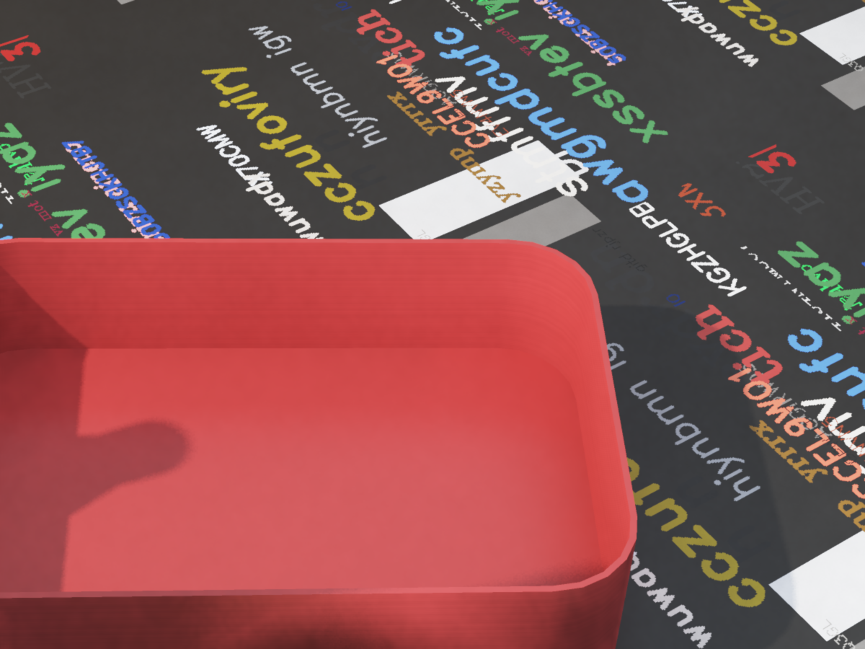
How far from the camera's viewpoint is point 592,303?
34.40 inches

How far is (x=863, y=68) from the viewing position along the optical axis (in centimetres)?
113.4

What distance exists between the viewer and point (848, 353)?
959 millimetres

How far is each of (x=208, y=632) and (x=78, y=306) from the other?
213 mm

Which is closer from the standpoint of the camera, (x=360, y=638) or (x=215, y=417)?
(x=360, y=638)

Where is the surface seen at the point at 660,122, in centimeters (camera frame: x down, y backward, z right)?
(-11.1, -108.6, 12.6)

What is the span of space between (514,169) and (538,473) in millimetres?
221

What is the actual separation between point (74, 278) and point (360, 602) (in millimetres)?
237

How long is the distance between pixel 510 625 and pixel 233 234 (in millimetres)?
312

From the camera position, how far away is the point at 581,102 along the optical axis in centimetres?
109.6

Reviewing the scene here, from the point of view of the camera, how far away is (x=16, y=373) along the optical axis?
0.914m

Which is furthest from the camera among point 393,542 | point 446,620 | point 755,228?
point 755,228

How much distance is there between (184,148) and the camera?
1.046 metres

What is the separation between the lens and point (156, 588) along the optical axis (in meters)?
0.827

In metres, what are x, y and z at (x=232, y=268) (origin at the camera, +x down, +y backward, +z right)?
(-0.025, -0.900, -0.091)

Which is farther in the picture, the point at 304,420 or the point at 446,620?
the point at 304,420

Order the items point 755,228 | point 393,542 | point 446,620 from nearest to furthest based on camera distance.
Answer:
point 446,620, point 393,542, point 755,228

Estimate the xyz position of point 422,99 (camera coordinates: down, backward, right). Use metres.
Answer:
(-0.124, -1.089, -0.006)

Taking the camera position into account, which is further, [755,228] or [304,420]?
[755,228]

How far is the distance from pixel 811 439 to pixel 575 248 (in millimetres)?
164

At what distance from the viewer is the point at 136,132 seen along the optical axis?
41.52 inches

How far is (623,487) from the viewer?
31.44 inches

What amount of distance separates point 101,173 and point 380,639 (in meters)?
0.363
